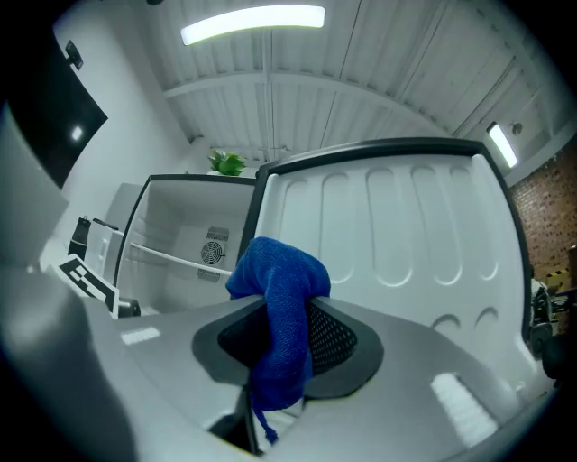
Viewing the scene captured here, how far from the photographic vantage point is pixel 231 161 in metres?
0.431

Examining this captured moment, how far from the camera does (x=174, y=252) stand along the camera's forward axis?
1.422ft

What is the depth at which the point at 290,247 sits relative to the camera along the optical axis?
0.105m

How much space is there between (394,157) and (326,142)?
2.159 m

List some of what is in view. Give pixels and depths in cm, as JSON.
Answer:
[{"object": "cloth", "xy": [279, 307], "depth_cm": 8.2}]

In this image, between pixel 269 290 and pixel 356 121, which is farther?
pixel 356 121

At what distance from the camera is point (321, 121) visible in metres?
1.564

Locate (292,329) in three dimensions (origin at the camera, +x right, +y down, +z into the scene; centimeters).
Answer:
(0.1, 6.8, 7.8)

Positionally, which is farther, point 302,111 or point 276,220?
point 302,111

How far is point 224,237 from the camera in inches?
18.58

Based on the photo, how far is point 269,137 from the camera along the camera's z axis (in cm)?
190.9

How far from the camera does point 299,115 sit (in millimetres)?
1528

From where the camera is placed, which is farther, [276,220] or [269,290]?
[276,220]

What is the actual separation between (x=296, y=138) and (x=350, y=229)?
2.252 meters

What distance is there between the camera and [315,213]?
180mm

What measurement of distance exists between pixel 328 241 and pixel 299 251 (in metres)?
0.067

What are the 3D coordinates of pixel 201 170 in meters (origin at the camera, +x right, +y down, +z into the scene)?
(-1.627, -1.062, 2.122)

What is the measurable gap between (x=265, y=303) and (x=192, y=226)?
21.40 inches
